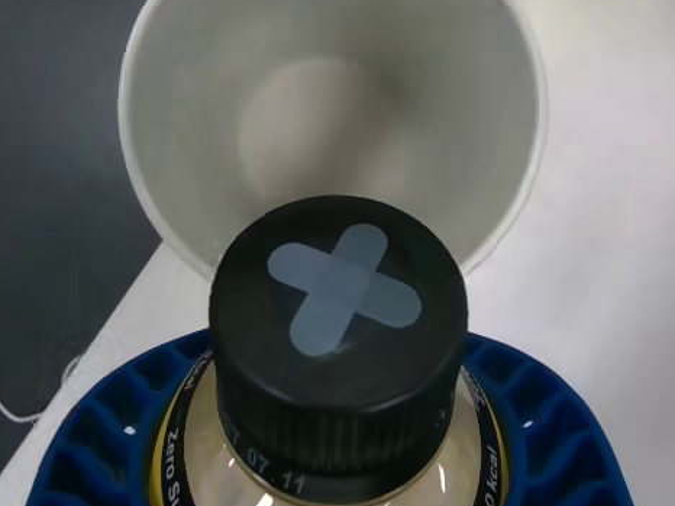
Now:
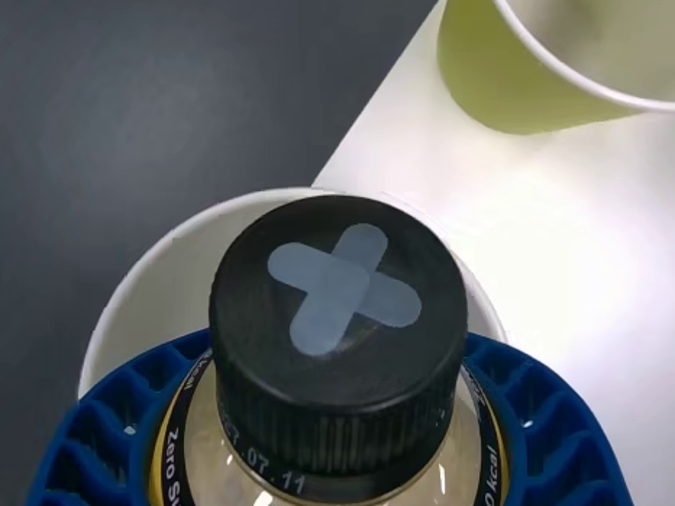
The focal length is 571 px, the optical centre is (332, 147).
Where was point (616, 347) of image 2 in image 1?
[623, 163]
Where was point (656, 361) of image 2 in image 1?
[661, 177]
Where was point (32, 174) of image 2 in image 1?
[33, 81]
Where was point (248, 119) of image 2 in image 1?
hidden
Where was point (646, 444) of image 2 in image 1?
[649, 253]
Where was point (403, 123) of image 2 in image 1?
out of view
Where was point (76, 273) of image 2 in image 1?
[79, 178]
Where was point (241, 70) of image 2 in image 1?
out of view
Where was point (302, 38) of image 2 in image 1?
out of view
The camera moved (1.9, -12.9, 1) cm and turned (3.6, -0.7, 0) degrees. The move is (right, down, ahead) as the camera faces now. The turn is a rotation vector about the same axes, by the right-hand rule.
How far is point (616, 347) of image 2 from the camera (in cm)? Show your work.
Match in image 1: (623, 163)
Lens distortion: small
Corrected for the turn = (623, 163) rotated by (-3.6, 0.7, 0) degrees = (633, 199)
Disparity in y = 199 - 347 = -148 px
Pixels from centre = 199 - 147 = 52 px
Depth = (focal length * move down - pixels from centre * move ahead) / disparity = (571 * (-12.9) - 52 * 1) / (-148) = (-7365.9 - 52) / (-148) = -7417.9 / (-148) = 50.1 cm
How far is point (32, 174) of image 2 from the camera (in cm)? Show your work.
Match in image 1: (33, 81)
Lens distortion: small
Corrected for the turn = (33, 81) rotated by (-3.6, 0.7, 0) degrees = (43, 117)
Disparity in y = 117 - 174 = -57 px
Pixels from centre = 117 - 147 = -30 px
Depth = (focal length * move down - pixels from centre * move ahead) / disparity = (571 * (-12.9) - (-30) * 1) / (-57) = (-7365.9 - (-30)) / (-57) = -7335.9 / (-57) = 128.7 cm
